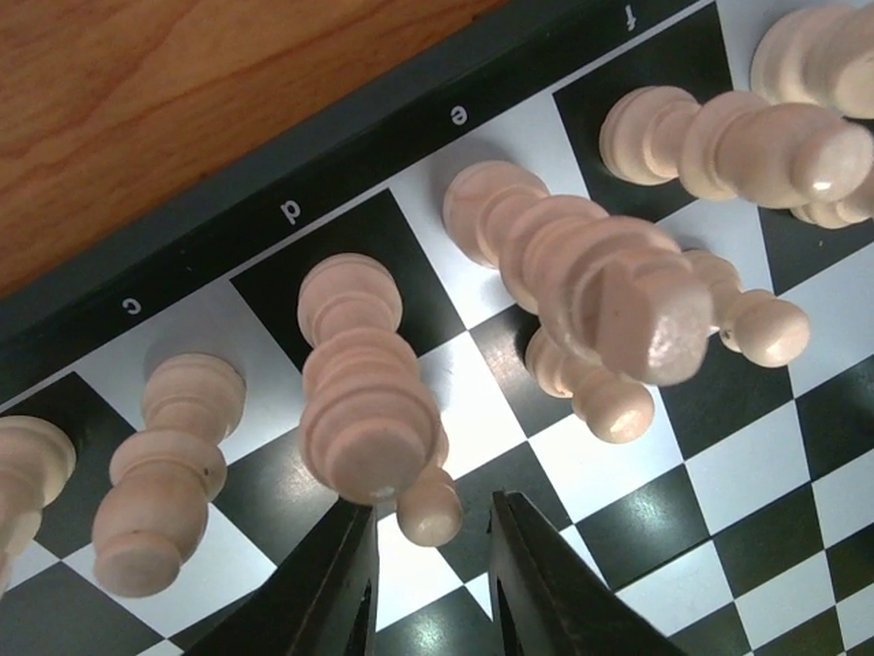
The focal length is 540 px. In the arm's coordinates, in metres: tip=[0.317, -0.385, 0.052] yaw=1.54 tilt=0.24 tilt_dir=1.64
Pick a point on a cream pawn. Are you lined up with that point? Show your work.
Cream pawn: pixel (433, 507)
Spot straight below the gripper: (412, 453)
Gap right in the image: about -0.003 m
Gap up in the image: about 0.016 m (as if seen from straight overhead; perspective puts the point's pixel below the landing spot)
Image right, in the arm's axes = (cos(yaw), sin(yaw)) = (cos(1.54), sin(1.54)) = (0.031, 1.000)
Image up, in the arm's axes = (-sin(yaw), cos(yaw)) = (-1.000, 0.031)
Move = gap right * image right + gap up * image up = -0.003 * (0.031, 1.000) + 0.016 * (-1.000, 0.031) = (-0.016, -0.003) m
New position = tip + move = (0.317, -0.385) + (-0.016, -0.003) = (0.301, -0.388) m
Distance to move = sqrt((-0.016)^2 + (-0.003)^2) = 0.016 m
Lined up (within 0.02 m)? 0.016 < 0.02, so yes
